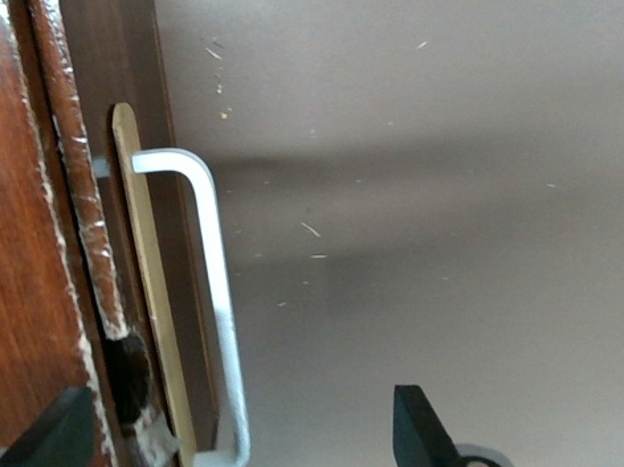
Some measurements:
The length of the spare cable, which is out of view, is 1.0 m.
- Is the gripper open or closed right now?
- The gripper is open, with its dark fingers spread wide apart.
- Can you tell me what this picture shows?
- A close view of a pale metal bar handle on a tan backing strip, beside worn reddish-brown wood and a grey-brown surface with light flecks, with dark gripper fingers at the bottom.
- If I'm looking through this camera, how far away is the handle @ (224, 312), in millimetres? Roughly is fine.
- 231 millimetres.
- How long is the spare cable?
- The spare cable is 1.0 m long.
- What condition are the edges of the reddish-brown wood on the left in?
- Chipped and worn
